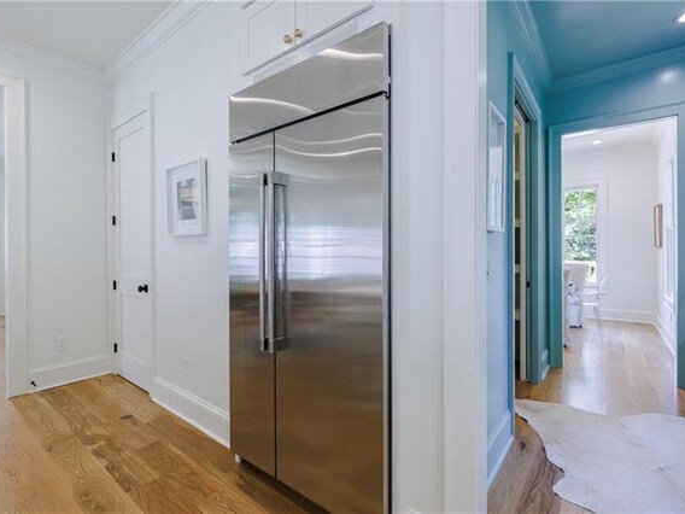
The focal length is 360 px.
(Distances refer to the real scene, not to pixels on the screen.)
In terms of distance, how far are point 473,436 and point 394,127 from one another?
1189mm

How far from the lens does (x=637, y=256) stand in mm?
5678

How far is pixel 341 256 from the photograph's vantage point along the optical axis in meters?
1.54

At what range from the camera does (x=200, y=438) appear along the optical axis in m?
2.38

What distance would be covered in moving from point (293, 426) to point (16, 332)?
9.49 ft

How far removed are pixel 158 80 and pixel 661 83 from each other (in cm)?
431

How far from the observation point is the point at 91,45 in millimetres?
3155

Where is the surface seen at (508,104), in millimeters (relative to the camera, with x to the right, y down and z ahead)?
(1067, -979, 2291)

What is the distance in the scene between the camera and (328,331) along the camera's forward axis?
5.24 feet

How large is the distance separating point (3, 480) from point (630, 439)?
363 cm

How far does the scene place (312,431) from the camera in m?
1.66

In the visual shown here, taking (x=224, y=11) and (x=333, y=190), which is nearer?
(x=333, y=190)

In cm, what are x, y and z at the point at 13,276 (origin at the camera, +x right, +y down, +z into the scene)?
(-278, 17, 314)

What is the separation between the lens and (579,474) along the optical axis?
1.92 m

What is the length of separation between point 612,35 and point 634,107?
799 millimetres

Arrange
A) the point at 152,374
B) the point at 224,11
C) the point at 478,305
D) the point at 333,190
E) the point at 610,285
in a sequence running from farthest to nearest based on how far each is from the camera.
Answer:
the point at 610,285 > the point at 152,374 > the point at 224,11 > the point at 333,190 > the point at 478,305

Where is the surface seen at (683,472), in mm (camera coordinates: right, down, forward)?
(1849, 1167, 1909)

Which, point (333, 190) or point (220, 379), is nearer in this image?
point (333, 190)

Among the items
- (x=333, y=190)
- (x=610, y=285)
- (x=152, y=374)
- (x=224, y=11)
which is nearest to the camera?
(x=333, y=190)

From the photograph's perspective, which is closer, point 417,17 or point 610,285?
point 417,17

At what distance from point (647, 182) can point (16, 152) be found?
26.0 ft

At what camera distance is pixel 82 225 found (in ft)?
11.5

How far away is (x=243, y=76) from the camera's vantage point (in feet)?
7.13
